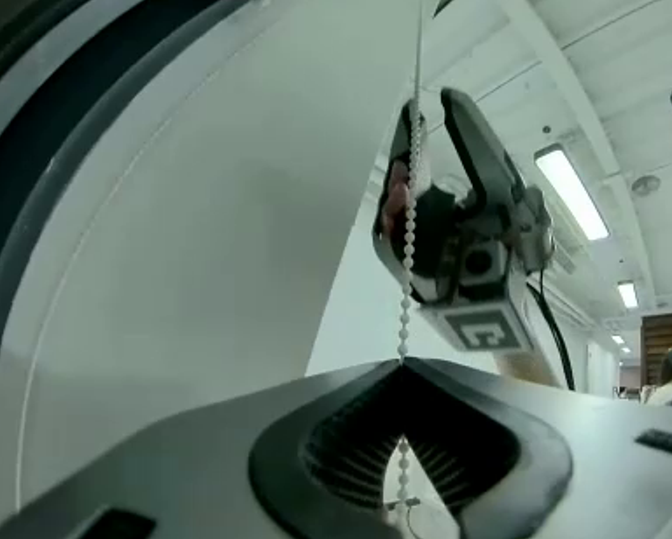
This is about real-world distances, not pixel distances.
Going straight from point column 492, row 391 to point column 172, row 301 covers 0.208 meters.
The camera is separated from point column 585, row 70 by 0.755 meters.
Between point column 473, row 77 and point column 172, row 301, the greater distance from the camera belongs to point column 473, row 77.
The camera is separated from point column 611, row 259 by 1.920 meters.
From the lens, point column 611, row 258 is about 1.895 meters away.
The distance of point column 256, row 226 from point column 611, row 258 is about 3.439 meters.
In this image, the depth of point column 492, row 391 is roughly 0.072 meters.
